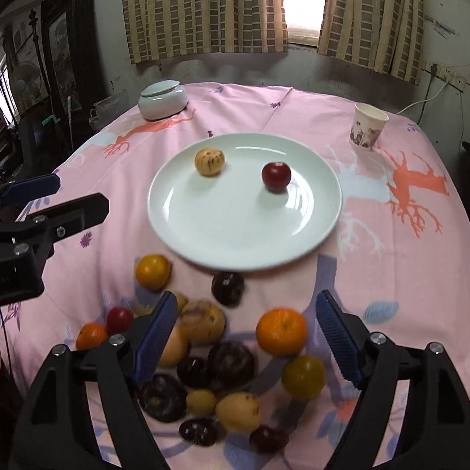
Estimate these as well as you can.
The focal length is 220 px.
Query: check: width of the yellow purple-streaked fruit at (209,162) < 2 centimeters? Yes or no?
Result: No.
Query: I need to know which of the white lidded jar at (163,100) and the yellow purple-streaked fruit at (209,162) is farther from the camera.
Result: The white lidded jar.
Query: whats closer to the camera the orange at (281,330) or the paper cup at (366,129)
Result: The orange.
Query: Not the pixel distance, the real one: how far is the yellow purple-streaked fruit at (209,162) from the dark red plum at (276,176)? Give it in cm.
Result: 9.9 centimeters.
